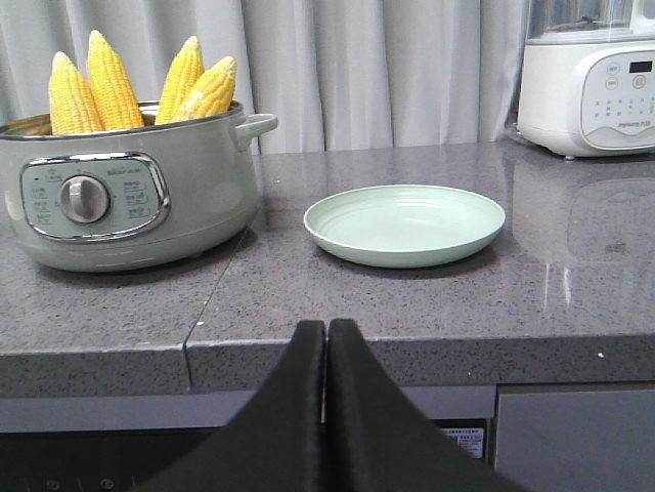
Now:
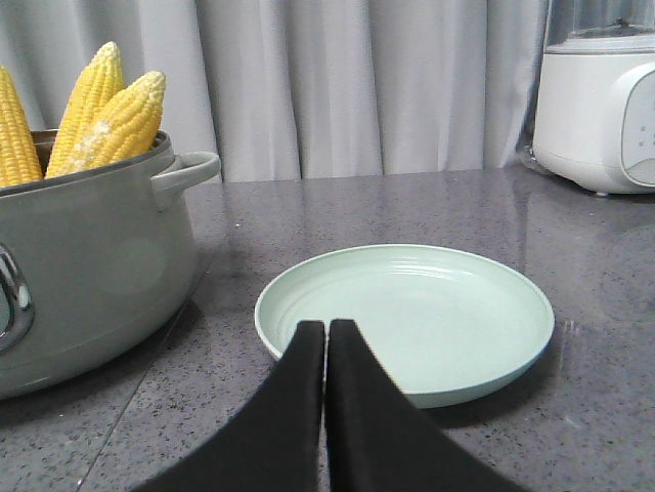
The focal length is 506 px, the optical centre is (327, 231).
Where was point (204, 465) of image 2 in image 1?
on the gripper
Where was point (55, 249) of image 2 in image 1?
[183, 167]
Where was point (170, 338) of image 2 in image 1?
[243, 242]
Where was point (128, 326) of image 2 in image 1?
[221, 225]
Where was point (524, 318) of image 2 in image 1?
[487, 221]
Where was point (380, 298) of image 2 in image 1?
[389, 218]
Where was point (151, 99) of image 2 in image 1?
[229, 76]
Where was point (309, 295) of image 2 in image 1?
[339, 216]
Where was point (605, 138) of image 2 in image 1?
[569, 111]
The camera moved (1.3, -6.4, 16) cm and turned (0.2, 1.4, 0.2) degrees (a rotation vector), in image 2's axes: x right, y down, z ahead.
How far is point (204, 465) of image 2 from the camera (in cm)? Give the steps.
Match in image 1: it moves with the camera, so can't triangulate
Depth by eye ~ 6.3 cm
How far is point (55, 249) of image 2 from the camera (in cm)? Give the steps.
Match in image 1: (183, 167)
Lens distortion: small
Corrected for the turn = (183, 167) rotated by (-0.2, -1.4, -0.2) degrees = (169, 169)
Shift in x = 169 - 55 = 114 px
Pixels from centre = 169 - 327 = -158 px
Depth = (focal length * move right - pixels from centre * move ahead) / shift = (506 * 1.3 - (-158) * 16) / 114 = (657.8 - (-2528)) / 114 = 3185.8 / 114 = 27.9 cm
